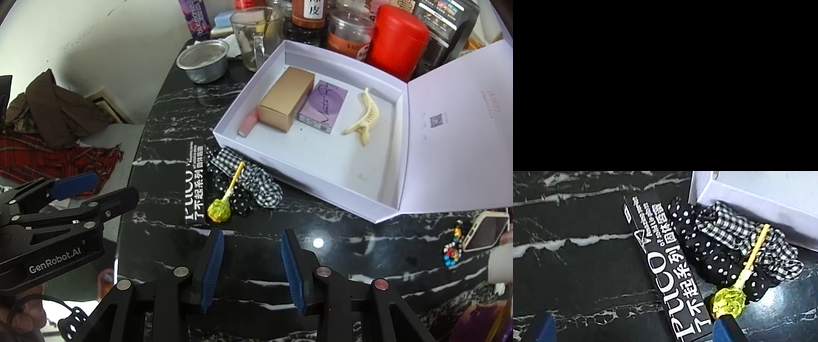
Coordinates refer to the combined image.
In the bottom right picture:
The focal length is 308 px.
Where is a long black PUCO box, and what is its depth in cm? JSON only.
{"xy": [668, 270], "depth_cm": 21.4}
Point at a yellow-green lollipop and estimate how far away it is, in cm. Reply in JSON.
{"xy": [728, 302], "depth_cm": 20.5}
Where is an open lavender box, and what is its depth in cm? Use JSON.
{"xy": [808, 200], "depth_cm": 26.3}
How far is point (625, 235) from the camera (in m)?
0.24
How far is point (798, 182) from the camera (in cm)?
26.8
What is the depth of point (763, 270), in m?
0.22
